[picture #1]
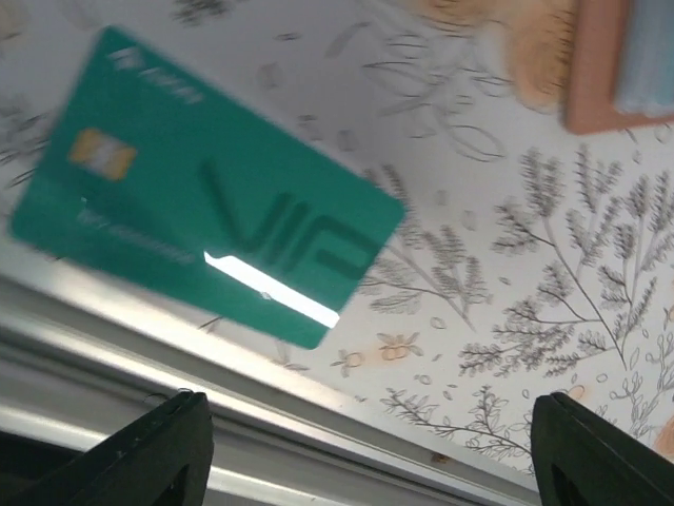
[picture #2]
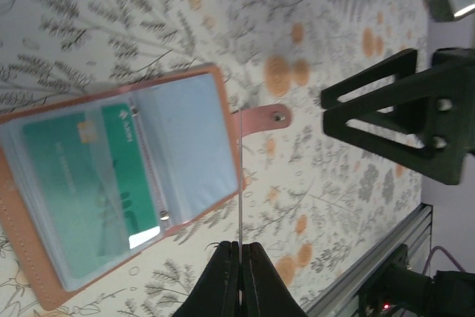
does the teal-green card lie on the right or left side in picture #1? left
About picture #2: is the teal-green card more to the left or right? left
